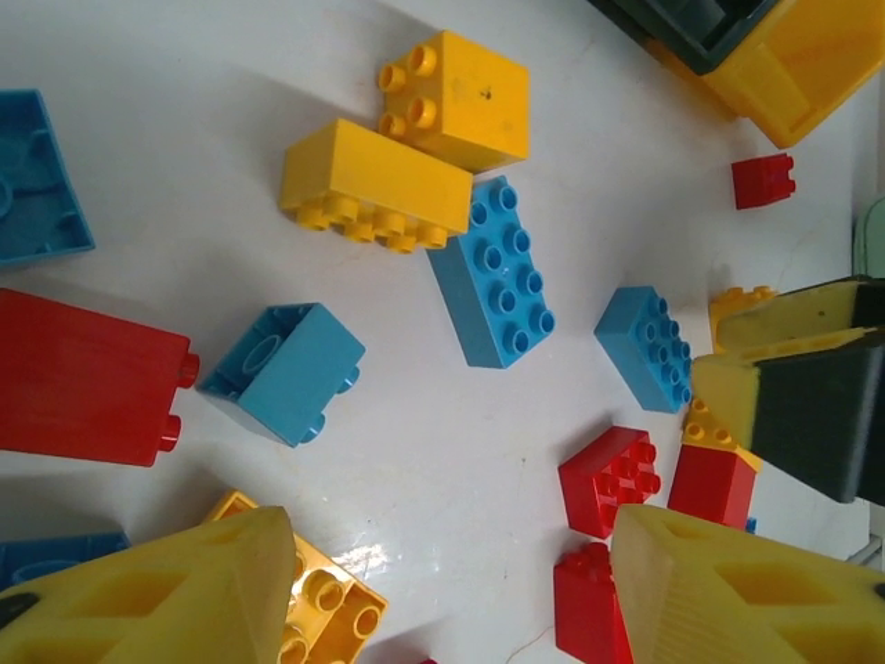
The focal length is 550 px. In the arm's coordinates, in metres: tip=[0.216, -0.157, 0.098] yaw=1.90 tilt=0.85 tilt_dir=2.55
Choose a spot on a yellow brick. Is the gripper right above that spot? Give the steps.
Yellow brick: pixel (311, 609)
Going straight down, the gripper lands at: (256, 459)
Error right in the picture ≈ 0.008 m
Error up in the picture ≈ -0.040 m
Picture right, in the arm's axes = (cos(yaw), sin(yaw)) = (cos(1.90), sin(1.90)) = (-0.323, 0.946)
Picture up, in the arm's axes = (-sin(yaw), cos(yaw)) = (-0.946, -0.323)
Move = error right * picture right + error up * picture up = 0.008 * (-0.323, 0.946) + (-0.040) * (-0.946, -0.323) = (0.035, 0.020) m
Goal = tip + move = (0.216, -0.157) + (0.035, 0.020) = (0.251, -0.137) m
Distance to move = sqrt(0.035^2 + 0.020^2) = 0.040 m
Lined up (within 0.02 m)? 0.040 >= 0.02, so no
